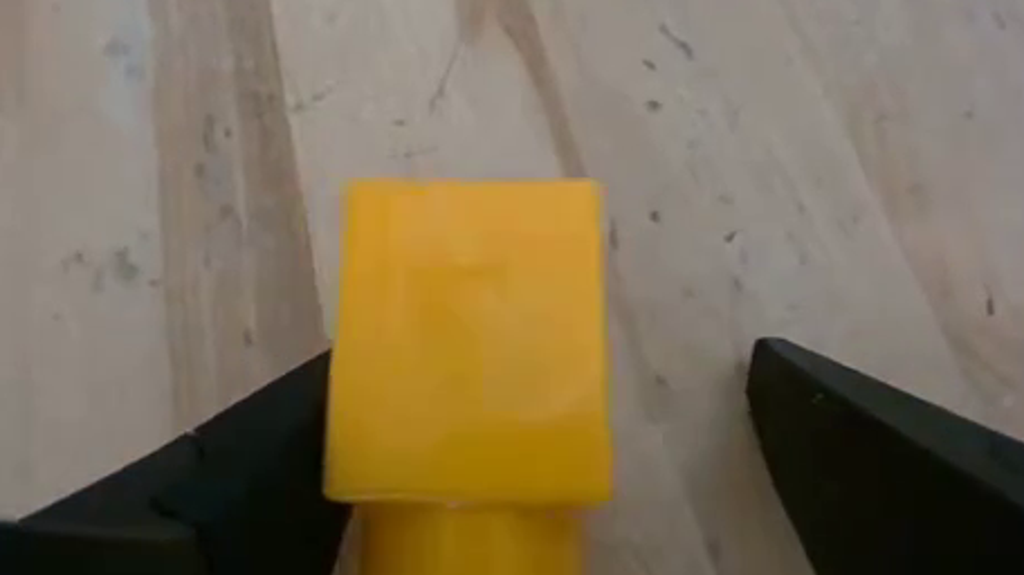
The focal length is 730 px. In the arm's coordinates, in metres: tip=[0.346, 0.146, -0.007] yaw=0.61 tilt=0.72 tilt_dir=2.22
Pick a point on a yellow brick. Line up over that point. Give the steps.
Yellow brick: at (470, 351)
Spot straight below the gripper: (556, 371)
Error right in the image ≈ -0.011 m
Error up in the image ≈ -0.004 m
Image right, in the arm's axes = (cos(yaw), sin(yaw)) = (cos(0.61), sin(0.61)) = (0.820, 0.573)
Image up, in the arm's axes = (-sin(yaw), cos(yaw)) = (-0.573, 0.820)
Move = error right * image right + error up * image up = -0.011 * (0.820, 0.573) + (-0.004) * (-0.573, 0.820) = (-0.007, -0.010) m
New position = tip + move = (0.346, 0.146) + (-0.007, -0.010) = (0.339, 0.136) m
Length of the move = sqrt((-0.007)^2 + (-0.010)^2) = 0.012 m
Lined up before the move (within 0.02 m)? 0.012 < 0.02, so yes
